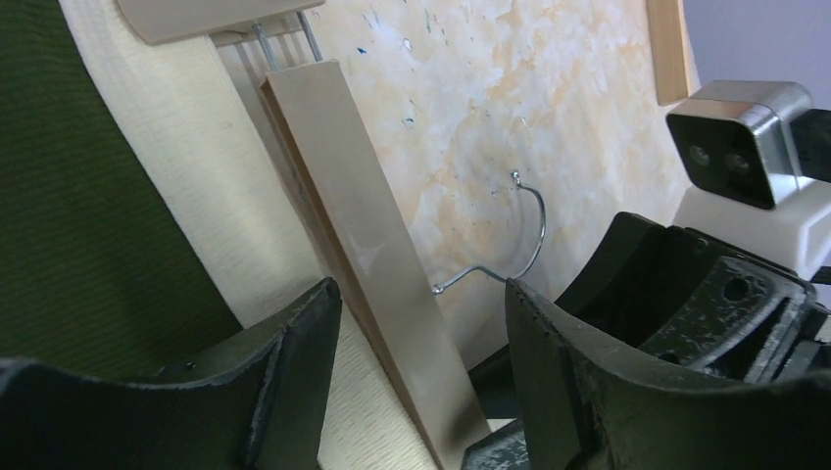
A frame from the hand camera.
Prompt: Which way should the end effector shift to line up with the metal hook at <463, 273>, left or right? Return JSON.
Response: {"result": "right"}

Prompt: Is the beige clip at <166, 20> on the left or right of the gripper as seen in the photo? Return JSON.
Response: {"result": "left"}

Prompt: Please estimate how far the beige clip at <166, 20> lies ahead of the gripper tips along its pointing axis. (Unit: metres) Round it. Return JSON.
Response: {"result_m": 0.04}

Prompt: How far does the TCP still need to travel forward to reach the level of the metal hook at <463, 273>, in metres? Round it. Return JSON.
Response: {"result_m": 0.03}

